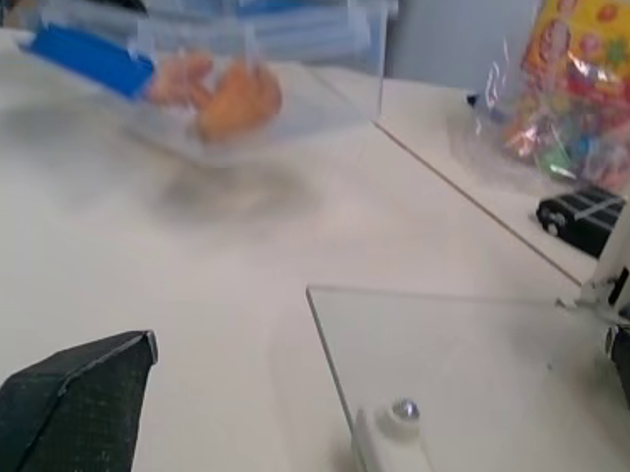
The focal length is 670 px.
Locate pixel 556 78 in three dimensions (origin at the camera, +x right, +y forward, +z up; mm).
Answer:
(208, 574, 136)

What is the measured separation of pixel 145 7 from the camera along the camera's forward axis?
1.537ft

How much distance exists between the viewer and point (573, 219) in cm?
47.3

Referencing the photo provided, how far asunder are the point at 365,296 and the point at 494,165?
0.30m

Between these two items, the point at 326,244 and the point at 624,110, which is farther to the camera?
the point at 624,110

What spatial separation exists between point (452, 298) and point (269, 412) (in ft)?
0.47

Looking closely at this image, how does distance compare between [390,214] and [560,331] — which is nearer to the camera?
[560,331]

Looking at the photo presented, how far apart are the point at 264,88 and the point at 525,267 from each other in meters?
0.19

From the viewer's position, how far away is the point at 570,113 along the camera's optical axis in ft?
1.88

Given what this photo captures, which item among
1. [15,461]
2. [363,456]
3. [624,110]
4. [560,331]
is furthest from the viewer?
[624,110]

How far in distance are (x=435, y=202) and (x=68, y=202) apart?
246mm

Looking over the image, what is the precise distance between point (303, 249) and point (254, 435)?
15.5 centimetres

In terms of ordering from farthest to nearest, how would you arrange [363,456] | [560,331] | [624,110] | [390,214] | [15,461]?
[624,110] → [390,214] → [560,331] → [363,456] → [15,461]

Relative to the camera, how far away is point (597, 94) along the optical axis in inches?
22.11

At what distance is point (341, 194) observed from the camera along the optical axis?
45.6 centimetres

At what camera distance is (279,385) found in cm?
25.6

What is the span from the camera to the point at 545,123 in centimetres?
58.6

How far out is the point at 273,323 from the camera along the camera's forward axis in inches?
11.65

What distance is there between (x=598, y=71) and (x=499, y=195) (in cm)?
14.6

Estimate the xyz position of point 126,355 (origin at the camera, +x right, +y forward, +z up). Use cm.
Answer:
(-2.5, 8.9, -1.6)

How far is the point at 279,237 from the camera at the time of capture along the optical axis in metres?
0.38

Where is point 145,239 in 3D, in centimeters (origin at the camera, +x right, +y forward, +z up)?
(-8.6, 34.7, -0.2)

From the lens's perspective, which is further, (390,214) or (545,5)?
(545,5)
